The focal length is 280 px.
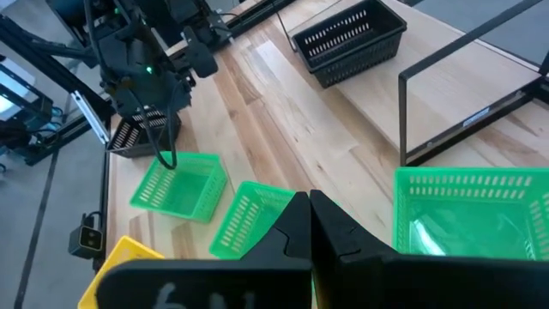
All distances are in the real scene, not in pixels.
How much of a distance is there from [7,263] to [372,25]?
2.963 m

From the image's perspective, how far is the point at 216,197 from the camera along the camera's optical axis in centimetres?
47.0

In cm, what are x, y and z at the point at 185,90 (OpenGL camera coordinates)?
(-14.2, 10.0, -42.7)

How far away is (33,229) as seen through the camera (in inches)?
88.34

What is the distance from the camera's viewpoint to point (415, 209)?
35.7 centimetres

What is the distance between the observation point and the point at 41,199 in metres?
2.446

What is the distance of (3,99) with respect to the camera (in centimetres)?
286.6

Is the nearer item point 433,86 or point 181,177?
point 433,86

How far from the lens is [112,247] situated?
1.687ft

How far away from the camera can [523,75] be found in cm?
35.8

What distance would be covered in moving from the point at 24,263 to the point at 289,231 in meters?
2.838

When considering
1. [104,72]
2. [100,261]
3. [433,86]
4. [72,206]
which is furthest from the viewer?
[72,206]

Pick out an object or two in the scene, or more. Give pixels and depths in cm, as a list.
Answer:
- green basket (467, 210): 33.4 cm

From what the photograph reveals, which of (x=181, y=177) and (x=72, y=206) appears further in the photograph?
(x=72, y=206)

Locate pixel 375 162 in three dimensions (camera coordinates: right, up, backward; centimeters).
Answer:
(14.5, -1.0, -41.6)

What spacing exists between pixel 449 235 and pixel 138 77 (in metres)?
0.423

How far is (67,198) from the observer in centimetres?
230.7

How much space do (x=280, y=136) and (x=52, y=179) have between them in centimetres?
295.6
